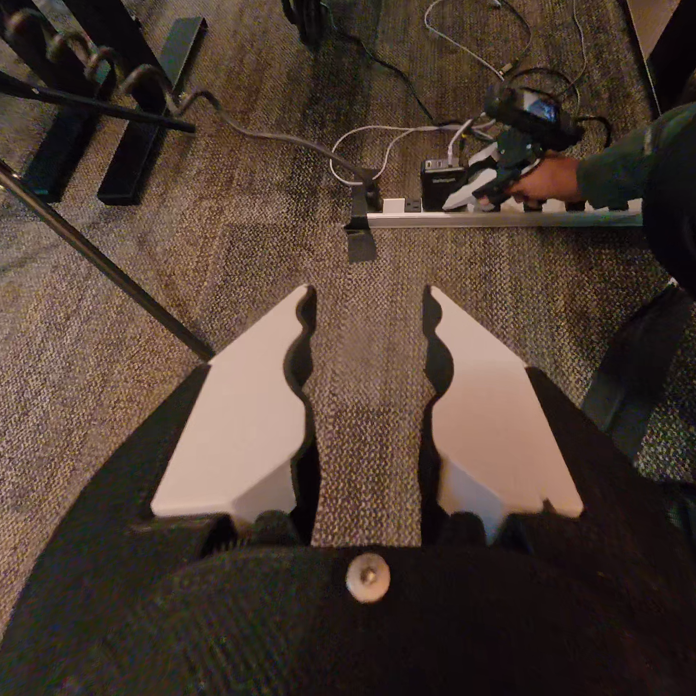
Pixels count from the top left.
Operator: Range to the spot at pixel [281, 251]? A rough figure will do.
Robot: 65 cm
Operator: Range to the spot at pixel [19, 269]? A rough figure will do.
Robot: 73 cm
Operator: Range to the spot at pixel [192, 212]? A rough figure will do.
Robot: 71 cm
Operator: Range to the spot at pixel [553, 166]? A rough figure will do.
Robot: 45 cm
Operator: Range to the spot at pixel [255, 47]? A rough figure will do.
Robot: 86 cm
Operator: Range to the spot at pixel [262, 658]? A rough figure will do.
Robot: 5 cm
